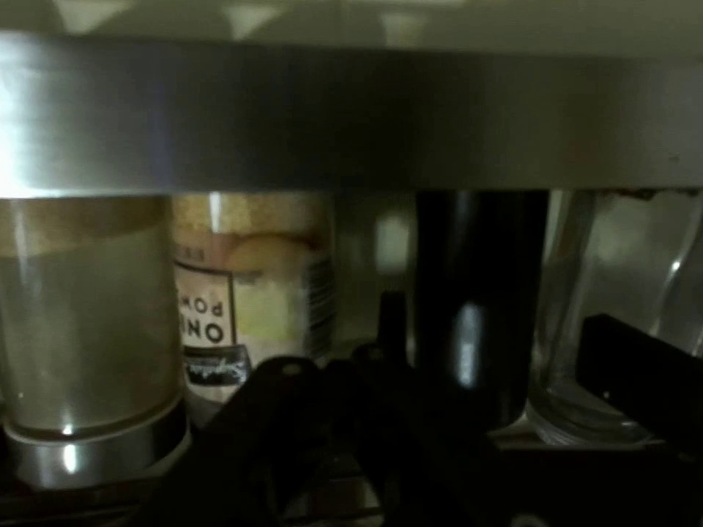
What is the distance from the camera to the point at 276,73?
0.296ft

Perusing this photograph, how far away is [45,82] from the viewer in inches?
3.38

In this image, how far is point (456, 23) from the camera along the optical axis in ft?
0.587

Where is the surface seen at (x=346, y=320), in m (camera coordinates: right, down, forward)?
(-0.001, 0.019, 0.183)

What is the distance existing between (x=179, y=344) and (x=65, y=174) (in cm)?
7.3

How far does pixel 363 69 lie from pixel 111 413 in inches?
4.17

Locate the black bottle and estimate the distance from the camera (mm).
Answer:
[480, 292], 145 mm

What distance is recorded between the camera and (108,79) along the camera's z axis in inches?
3.42

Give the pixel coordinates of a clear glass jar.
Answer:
(621, 292)

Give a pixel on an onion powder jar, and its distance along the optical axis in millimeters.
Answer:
[255,292], 135 millimeters

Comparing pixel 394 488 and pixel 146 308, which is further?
pixel 146 308

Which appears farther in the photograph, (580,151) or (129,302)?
(129,302)

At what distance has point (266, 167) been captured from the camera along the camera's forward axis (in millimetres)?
94

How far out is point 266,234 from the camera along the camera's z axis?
0.132 m

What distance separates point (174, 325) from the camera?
15.1 centimetres

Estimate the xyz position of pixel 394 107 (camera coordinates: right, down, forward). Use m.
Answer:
(0.008, -0.027, 0.094)

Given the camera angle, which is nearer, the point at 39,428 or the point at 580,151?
the point at 580,151

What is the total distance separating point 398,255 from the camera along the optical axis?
0.597ft

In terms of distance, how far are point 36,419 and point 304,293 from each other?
0.237 ft

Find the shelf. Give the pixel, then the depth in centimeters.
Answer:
(387, 118), 9.4 centimeters
